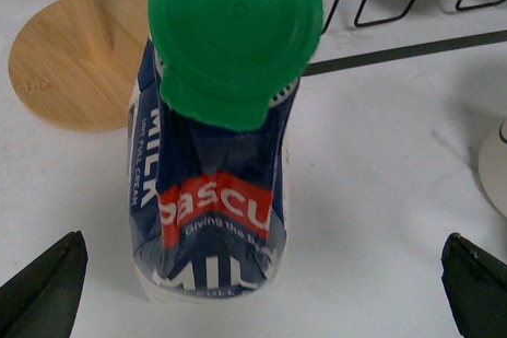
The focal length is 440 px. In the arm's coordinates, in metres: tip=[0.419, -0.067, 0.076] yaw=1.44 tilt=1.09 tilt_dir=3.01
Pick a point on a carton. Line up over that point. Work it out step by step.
Carton: pixel (216, 160)
Where the gripper would land: (253, 240)
Gap right in the picture ≈ -0.009 m
Gap up in the picture ≈ 0.009 m
Picture right, in the arm's axes = (cos(yaw), sin(yaw)) = (cos(1.44), sin(1.44)) = (0.130, 0.991)
Picture up, in the arm's axes = (-sin(yaw), cos(yaw)) = (-0.991, 0.130)
Move = gap right × picture right + gap up × picture up = -0.009 × (0.130, 0.991) + 0.009 × (-0.991, 0.130) = (-0.010, -0.008) m
Target = tip + move = (0.419, -0.067) + (-0.010, -0.008) = (0.409, -0.075) m
Distance to move = √((-0.010)² + (-0.008)²) = 0.013 m
Already lined up (within 0.02 m)? 0.013 < 0.02, so yes
